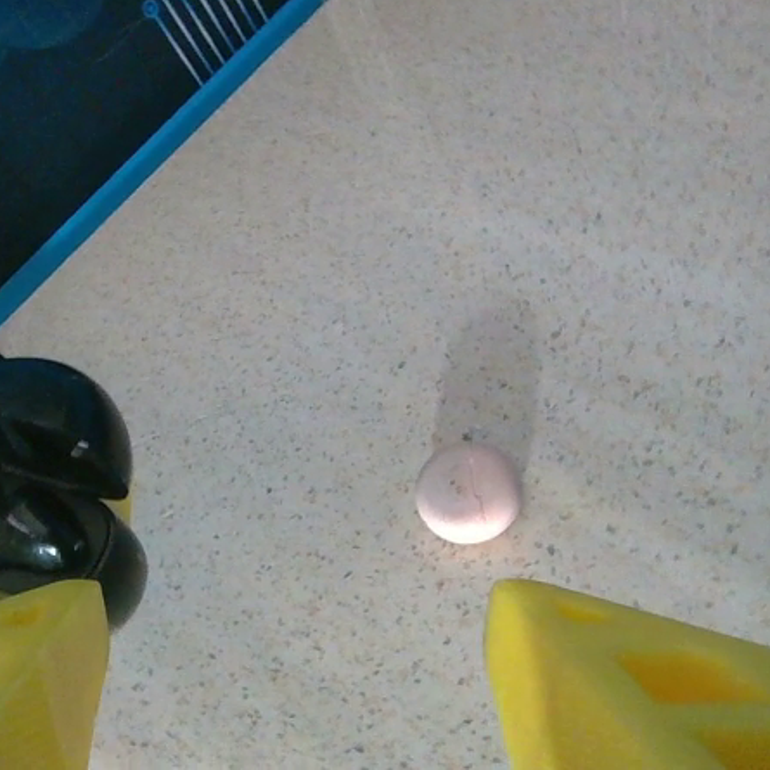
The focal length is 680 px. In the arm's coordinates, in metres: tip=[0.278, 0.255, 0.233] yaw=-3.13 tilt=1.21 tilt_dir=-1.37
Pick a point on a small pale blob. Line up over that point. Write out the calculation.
Small pale blob: pixel (468, 485)
Spot straight below the gripper: below the picture
Offset right in the picture: about -0.007 m
Offset up in the picture: about 0.125 m
Picture right, in the arm's axes = (cos(yaw), sin(yaw)) = (cos(-3.13), sin(-3.13)) = (-1.000, -0.012)
Picture up, in the arm's axes = (-sin(yaw), cos(yaw)) = (0.012, -1.000)
Move = offset right * picture right + offset up * picture up = -0.007 * (-1.000, -0.012) + 0.125 * (0.012, -1.000) = (0.009, -0.125) m
New position = tip + move = (0.278, 0.255) + (0.009, -0.125) = (0.287, 0.130) m
Distance to move = sqrt(0.009^2 + (-0.125)^2) = 0.125 m
Lined up before moving (within 0.02 m)? 0.125 >= 0.02, so no
